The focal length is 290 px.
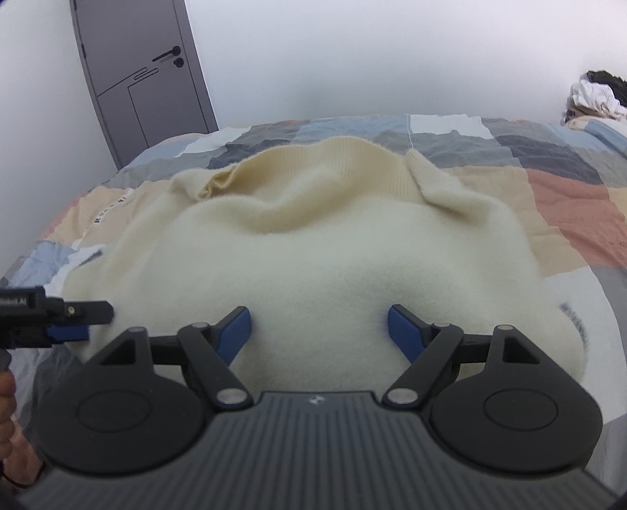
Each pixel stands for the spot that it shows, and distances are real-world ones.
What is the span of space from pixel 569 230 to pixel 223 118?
1.40 meters

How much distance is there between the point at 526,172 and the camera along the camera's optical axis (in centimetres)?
36.0

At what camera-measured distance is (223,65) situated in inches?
43.07

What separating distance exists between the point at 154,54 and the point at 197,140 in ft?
2.84

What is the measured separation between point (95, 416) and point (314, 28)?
1.28m

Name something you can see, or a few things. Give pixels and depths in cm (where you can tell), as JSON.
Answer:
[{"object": "patchwork bed cover", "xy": [549, 188], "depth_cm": 32.5}, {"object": "cream sweater", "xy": [314, 251]}]

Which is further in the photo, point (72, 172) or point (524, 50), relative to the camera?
point (72, 172)

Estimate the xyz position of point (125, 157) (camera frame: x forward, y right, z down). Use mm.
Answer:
(1525, -1232, -570)

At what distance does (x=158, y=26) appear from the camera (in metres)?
0.98

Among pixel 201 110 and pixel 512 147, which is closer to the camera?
pixel 512 147

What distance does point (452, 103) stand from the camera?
1.01m

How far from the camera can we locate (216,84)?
1159mm

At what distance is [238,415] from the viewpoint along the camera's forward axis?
0.166 ft

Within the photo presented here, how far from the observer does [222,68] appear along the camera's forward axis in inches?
43.50

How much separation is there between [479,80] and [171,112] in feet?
4.82

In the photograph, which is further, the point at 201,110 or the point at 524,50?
the point at 201,110

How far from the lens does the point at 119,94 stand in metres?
1.25

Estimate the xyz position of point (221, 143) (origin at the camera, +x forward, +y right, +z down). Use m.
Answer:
(0.691, -0.247, -0.264)
